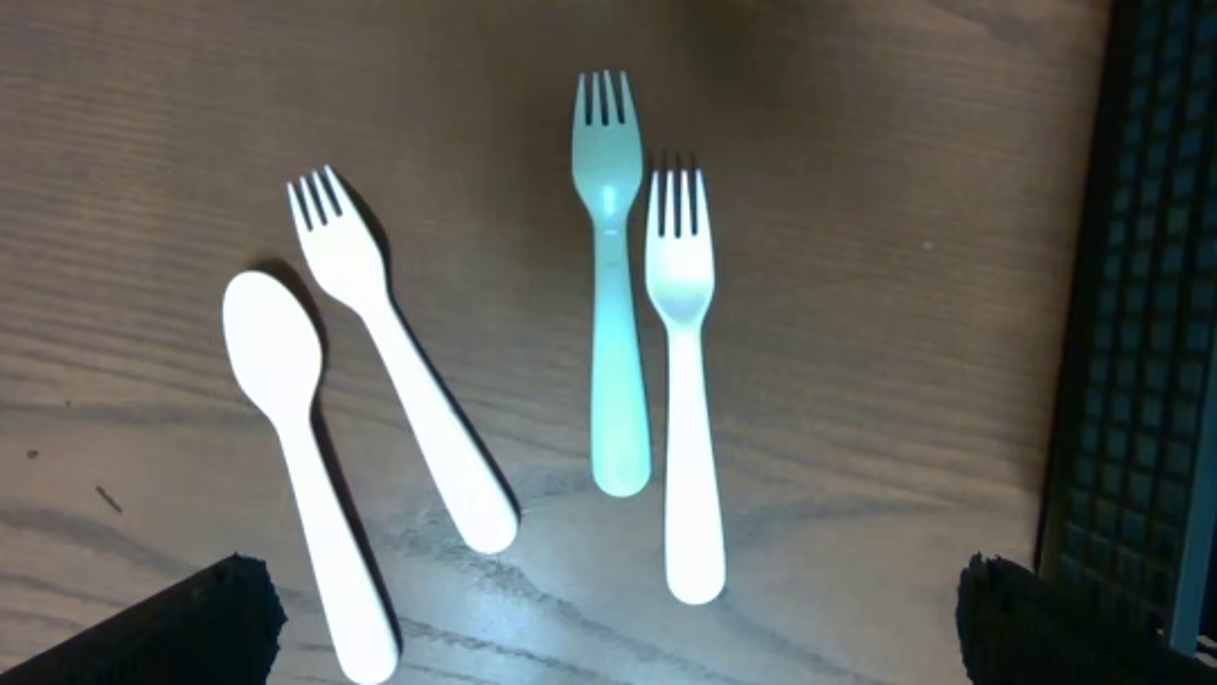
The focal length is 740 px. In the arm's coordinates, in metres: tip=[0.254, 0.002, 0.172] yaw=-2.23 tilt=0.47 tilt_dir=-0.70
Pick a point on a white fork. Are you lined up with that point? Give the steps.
White fork: pixel (677, 246)
Going straight down, the gripper lands at: (595, 434)
Offset right in the image ≈ 0.030 m
Offset up in the image ≈ 0.071 m
Image right, in the arm's axes = (cos(yaw), sin(yaw)) = (cos(-2.23), sin(-2.23)) = (-0.612, -0.790)
Image up, in the arm's axes = (-sin(yaw), cos(yaw)) = (0.790, -0.612)
Move = offset right · image right + offset up · image up = 0.030 · (-0.612, -0.790) + 0.071 · (0.790, -0.612) = (0.038, -0.067) m
New position = tip + move = (0.254, 0.002) + (0.038, -0.067) = (0.292, -0.065) m
Distance to move = √(0.038² + (-0.067)²) = 0.077 m
Lined up (within 0.02 m)? 0.077 ≥ 0.02, so no
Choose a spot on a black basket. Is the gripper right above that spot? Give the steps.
Black basket: pixel (1182, 526)
Going straight down, the gripper lands at: (595, 434)
Offset right in the image ≈ 0.168 m
Offset up in the image ≈ -0.016 m
Image right, in the arm's axes = (cos(yaw), sin(yaw)) = (cos(-2.23), sin(-2.23)) = (-0.612, -0.790)
Image up, in the arm's axes = (-sin(yaw), cos(yaw)) = (0.790, -0.612)
Move = offset right · image right + offset up · image up = 0.168 · (-0.612, -0.790) + (-0.016) · (0.790, -0.612) = (-0.115, -0.123) m
New position = tip + move = (0.254, 0.002) + (-0.115, -0.123) = (0.139, -0.121) m
Distance to move = √((-0.115)² + (-0.123)²) = 0.168 m
Lined up (within 0.02 m)? 0.168 ≥ 0.02, so no
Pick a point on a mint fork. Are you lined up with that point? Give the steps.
Mint fork: pixel (607, 122)
Going straight down, the gripper lands at: (595, 434)
Offset right in the image ≈ 0.003 m
Offset up in the image ≈ 0.117 m
Image right, in the arm's axes = (cos(yaw), sin(yaw)) = (cos(-2.23), sin(-2.23)) = (-0.612, -0.790)
Image up, in the arm's axes = (-sin(yaw), cos(yaw)) = (0.790, -0.612)
Move = offset right · image right + offset up · image up = 0.003 · (-0.612, -0.790) + 0.117 · (0.790, -0.612) = (0.091, -0.074) m
New position = tip + move = (0.254, 0.002) + (0.091, -0.074) = (0.345, -0.072) m
Distance to move = √(0.091² + (-0.074)²) = 0.117 m
Lined up (within 0.02 m)? 0.117 ≥ 0.02, so no
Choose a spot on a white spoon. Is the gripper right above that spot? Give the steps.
White spoon: pixel (276, 352)
Going straight down, the gripper lands at: (595, 434)
Offset right in the image ≈ -0.119 m
Offset up in the image ≈ 0.029 m
Image right, in the arm's axes = (cos(yaw), sin(yaw)) = (cos(-2.23), sin(-2.23)) = (-0.612, -0.790)
Image up, in the arm's axes = (-sin(yaw), cos(yaw)) = (0.790, -0.612)
Move = offset right · image right + offset up · image up = -0.119 · (-0.612, -0.790) + 0.029 · (0.790, -0.612) = (0.096, 0.076) m
New position = tip + move = (0.254, 0.002) + (0.096, 0.076) = (0.350, 0.078) m
Distance to move = √(0.096² + 0.076²) = 0.122 m
Lined up (within 0.02 m)? 0.122 ≥ 0.02, so no
